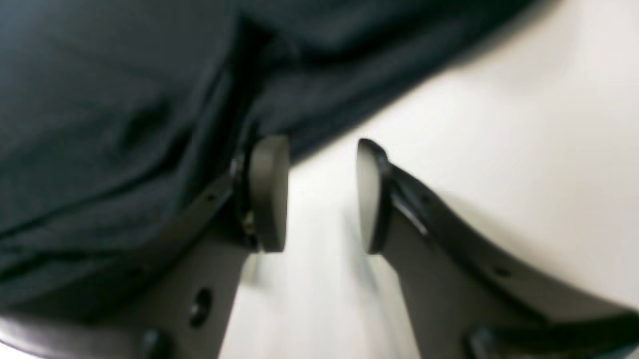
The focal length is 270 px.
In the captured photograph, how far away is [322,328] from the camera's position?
0.133m

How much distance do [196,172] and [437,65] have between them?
0.512ft

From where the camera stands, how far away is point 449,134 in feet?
0.477

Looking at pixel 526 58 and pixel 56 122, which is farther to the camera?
pixel 56 122

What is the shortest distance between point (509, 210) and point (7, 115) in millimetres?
366

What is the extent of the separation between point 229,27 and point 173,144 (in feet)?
0.300

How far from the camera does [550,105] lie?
0.459 ft

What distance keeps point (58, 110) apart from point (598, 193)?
13.70 inches

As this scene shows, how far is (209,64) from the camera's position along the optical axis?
19.1cm

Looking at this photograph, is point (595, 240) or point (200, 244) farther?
point (595, 240)

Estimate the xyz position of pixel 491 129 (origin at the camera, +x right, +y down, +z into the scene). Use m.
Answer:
(0.090, -0.026, 0.142)

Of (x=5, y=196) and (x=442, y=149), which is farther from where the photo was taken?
(x=5, y=196)

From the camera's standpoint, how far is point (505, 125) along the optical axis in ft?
0.464

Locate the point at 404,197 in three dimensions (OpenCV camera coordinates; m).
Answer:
(0.024, 0.005, 0.079)

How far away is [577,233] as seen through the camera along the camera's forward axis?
0.123 metres

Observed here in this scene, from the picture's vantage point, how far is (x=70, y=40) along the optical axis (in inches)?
8.97

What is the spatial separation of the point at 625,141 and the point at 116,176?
287 mm

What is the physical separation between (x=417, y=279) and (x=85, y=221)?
203 mm

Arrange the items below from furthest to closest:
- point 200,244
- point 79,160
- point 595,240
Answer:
point 79,160, point 595,240, point 200,244

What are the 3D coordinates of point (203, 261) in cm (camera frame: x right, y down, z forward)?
(-2.9, 2.0, 6.9)

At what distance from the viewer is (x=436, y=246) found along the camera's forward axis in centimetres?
6.4

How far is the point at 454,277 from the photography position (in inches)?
2.28

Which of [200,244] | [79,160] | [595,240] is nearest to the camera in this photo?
[200,244]
